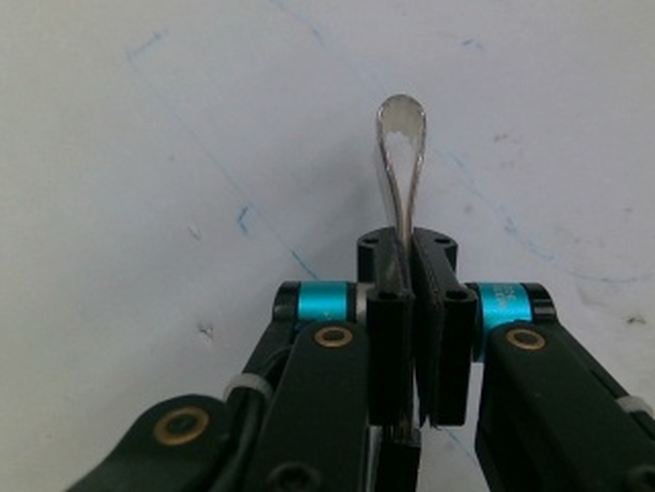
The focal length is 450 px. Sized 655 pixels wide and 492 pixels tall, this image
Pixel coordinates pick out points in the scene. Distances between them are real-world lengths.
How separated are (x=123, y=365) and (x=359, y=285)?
7.6cm

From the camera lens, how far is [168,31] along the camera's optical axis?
0.494 feet

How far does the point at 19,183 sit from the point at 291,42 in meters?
0.09

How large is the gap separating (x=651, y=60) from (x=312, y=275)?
0.13 meters

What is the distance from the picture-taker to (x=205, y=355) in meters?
0.12

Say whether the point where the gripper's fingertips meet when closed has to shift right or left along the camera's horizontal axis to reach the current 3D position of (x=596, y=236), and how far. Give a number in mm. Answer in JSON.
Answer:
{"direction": "right", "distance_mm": 62}

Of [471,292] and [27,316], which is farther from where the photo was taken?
[27,316]

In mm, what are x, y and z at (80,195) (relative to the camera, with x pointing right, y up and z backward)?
(-73, 15, -138)

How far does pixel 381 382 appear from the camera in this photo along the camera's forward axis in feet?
0.27

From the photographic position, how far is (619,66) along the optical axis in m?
0.14

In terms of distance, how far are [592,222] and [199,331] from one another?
0.388 ft

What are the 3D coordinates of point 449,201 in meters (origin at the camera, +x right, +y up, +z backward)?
(0.037, 0.013, -0.131)

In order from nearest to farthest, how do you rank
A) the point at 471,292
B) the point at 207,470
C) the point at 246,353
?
the point at 207,470, the point at 471,292, the point at 246,353

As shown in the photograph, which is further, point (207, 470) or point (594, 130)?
point (594, 130)

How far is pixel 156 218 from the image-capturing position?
0.13m

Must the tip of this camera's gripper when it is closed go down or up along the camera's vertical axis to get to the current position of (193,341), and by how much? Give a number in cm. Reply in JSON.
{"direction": "down", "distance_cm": 1.9}

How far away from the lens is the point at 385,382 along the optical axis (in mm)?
81

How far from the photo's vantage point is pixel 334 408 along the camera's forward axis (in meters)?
0.06

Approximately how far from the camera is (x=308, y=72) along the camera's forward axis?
0.14m

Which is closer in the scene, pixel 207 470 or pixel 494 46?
pixel 207 470

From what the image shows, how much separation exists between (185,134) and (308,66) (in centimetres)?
4.5

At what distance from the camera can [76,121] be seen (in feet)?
0.47

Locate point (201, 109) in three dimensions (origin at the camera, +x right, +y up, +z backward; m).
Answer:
(-0.039, 0.043, -0.143)

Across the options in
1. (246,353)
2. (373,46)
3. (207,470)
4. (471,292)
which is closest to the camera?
(207,470)

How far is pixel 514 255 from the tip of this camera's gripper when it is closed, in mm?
39

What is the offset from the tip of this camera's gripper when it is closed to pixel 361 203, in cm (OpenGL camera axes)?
(-0.8, 2.0, -1.8)

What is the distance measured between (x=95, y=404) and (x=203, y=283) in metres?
0.04
